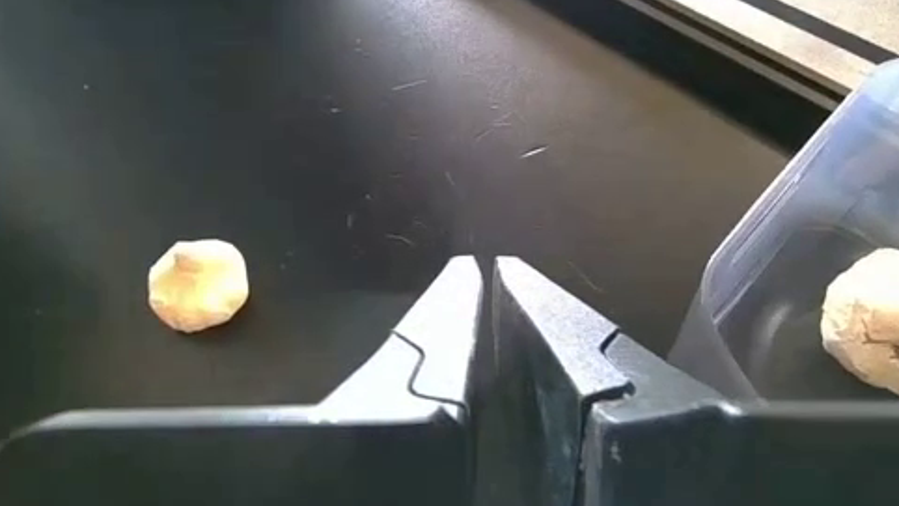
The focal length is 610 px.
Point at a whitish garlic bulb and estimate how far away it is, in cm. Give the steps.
Pixel: (196, 273)
Opposite edges: (150, 285), (247, 285)
Apparent size = 247 - 150 = 97 px
Physical size ≈ 3.4 cm
Distance = focal length × physical size / apparent size = 610 × 3.4 / 97 = 21.4 cm
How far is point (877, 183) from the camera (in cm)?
22.0
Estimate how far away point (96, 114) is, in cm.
30.3
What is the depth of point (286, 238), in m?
0.258
